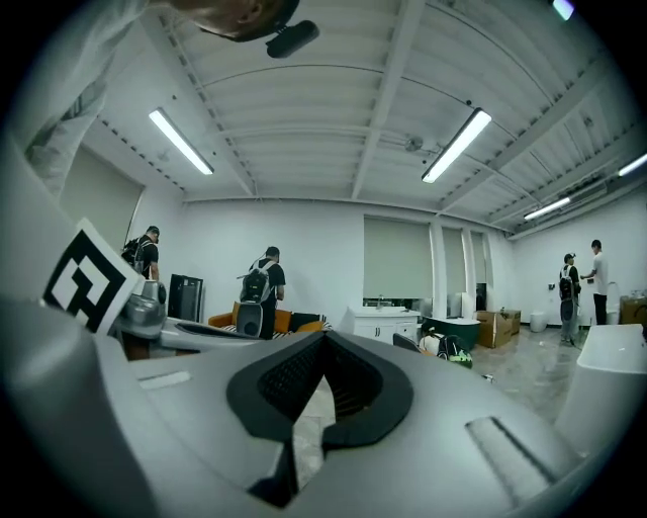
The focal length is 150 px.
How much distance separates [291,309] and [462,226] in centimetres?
407.1

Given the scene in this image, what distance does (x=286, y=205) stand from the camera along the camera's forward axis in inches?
108.15

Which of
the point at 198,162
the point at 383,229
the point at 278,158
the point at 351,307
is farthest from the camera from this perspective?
the point at 383,229

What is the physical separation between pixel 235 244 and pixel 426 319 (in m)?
3.516

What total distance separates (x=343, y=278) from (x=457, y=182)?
2568 mm

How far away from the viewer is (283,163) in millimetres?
2061

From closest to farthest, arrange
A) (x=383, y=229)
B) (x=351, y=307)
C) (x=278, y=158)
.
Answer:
(x=278, y=158), (x=351, y=307), (x=383, y=229)

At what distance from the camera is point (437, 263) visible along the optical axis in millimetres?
2650

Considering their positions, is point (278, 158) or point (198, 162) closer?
point (198, 162)

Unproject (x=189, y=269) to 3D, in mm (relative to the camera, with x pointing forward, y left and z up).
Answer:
(2446, 2725, -275)

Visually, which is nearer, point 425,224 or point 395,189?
point 395,189

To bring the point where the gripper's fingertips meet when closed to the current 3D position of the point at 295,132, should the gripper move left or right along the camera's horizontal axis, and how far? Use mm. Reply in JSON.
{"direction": "left", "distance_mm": 358}

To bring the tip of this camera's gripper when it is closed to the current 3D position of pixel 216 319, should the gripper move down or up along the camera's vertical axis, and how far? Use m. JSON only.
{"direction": "down", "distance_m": 0.849}

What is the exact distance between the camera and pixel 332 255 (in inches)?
101.95

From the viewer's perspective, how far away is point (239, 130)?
1.385 m

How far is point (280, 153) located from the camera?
186.0 cm

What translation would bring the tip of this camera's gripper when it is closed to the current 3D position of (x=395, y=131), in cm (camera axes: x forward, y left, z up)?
(126.2, -80.1, 147.9)

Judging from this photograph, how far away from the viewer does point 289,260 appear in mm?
2553

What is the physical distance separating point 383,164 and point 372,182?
1.430 feet

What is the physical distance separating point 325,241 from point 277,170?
1.424 meters

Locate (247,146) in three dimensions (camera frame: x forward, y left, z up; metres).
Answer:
(1.688, 1.079, 1.499)

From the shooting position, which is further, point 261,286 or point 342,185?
point 342,185

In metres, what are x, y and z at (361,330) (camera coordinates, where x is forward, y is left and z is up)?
(1.918, -0.475, -1.006)

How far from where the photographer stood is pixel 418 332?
200.6 cm

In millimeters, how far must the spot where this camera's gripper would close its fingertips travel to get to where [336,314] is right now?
2476

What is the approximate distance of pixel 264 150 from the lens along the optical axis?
1787 mm

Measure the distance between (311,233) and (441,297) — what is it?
276.3 cm
